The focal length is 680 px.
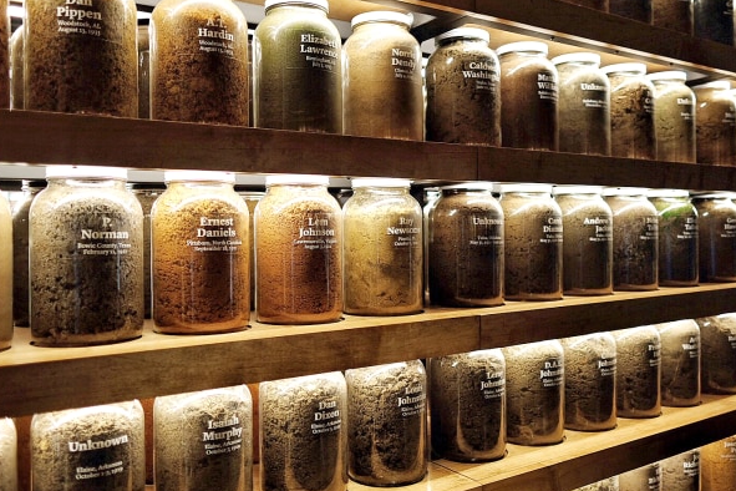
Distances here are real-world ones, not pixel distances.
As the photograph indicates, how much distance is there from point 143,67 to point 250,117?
20 centimetres

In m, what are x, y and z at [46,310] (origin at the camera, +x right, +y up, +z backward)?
(-0.44, -0.09, -0.93)

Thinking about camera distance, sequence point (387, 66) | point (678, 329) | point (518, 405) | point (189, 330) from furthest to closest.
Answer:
1. point (678, 329)
2. point (518, 405)
3. point (387, 66)
4. point (189, 330)

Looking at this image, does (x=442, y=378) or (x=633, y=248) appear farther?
(x=633, y=248)

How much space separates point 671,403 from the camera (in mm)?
1728

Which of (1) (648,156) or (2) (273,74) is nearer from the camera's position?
(2) (273,74)

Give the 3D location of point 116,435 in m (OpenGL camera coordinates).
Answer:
(-0.35, -0.26, -0.95)

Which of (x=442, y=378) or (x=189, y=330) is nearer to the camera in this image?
(x=189, y=330)

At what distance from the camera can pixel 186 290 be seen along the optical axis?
3.34 ft

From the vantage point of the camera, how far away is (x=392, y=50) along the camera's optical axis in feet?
3.98

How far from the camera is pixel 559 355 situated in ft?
4.71

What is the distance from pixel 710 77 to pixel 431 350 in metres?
1.21

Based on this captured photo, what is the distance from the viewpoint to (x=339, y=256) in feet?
3.83

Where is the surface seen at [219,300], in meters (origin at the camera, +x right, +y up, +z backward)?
(-0.23, -0.08, -1.04)

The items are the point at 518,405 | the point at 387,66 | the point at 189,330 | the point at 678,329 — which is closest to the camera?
the point at 189,330

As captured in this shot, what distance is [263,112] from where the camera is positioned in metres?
1.12

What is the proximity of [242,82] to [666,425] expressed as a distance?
3.97 ft

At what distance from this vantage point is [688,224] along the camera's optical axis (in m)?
1.73

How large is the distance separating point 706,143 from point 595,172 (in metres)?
0.57

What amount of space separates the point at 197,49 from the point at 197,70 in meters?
0.03

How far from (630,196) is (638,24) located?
397mm

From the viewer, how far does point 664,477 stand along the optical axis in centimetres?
168

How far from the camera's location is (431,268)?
54.6 inches
